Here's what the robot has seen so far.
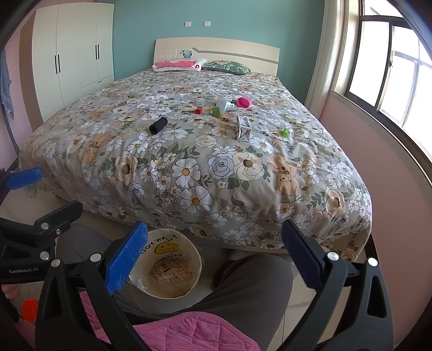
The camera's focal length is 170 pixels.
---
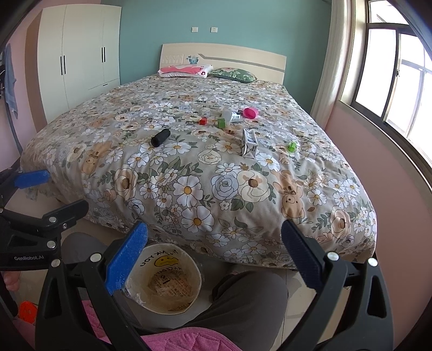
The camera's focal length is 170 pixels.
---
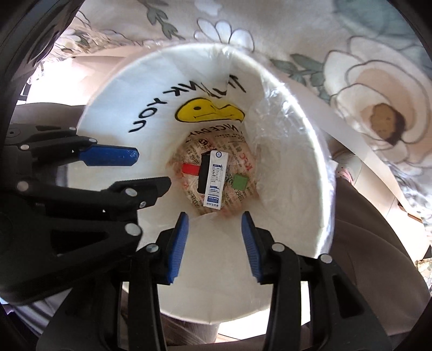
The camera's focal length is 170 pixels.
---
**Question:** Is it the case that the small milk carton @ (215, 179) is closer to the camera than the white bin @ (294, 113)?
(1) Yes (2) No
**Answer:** (2)

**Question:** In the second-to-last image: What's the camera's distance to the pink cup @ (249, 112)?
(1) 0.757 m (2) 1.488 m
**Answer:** (1)

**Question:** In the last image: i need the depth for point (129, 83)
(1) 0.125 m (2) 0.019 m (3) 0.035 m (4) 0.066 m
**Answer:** (1)

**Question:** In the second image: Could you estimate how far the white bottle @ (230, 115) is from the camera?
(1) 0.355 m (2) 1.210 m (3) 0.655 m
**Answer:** (3)

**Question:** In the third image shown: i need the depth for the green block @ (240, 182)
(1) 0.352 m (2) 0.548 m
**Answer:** (1)

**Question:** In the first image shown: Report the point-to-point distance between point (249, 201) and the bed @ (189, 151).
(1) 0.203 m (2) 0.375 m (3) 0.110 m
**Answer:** (1)

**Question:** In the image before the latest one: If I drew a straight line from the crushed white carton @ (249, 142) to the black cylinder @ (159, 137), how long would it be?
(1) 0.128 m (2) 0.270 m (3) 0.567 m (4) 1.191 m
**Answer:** (2)

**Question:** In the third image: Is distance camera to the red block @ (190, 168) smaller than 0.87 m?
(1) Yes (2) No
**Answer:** (1)

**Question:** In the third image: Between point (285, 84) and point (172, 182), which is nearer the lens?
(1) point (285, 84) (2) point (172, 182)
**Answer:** (1)

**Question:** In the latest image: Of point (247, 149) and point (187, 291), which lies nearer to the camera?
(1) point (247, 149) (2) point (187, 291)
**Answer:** (2)

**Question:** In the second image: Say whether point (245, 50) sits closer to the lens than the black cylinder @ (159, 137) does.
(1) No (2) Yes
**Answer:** (1)

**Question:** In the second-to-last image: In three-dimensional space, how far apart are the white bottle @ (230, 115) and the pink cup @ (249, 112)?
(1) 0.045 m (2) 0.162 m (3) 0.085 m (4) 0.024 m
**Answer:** (2)

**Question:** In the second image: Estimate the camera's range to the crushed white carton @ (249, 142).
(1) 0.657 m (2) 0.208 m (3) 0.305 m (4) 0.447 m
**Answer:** (4)

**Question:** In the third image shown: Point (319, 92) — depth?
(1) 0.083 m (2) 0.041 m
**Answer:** (1)

